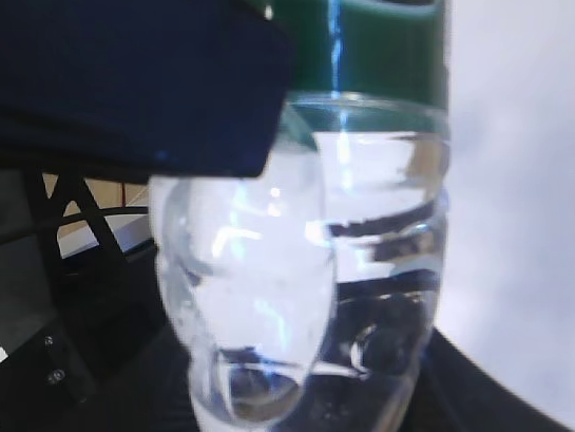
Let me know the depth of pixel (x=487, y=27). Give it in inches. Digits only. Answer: 11.7
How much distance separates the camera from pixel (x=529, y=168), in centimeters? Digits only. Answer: 29.6
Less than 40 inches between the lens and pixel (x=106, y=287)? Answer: yes
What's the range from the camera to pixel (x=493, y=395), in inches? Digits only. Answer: 3.0
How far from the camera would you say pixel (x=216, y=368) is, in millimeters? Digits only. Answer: 82
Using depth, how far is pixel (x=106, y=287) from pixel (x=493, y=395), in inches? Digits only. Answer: 20.7
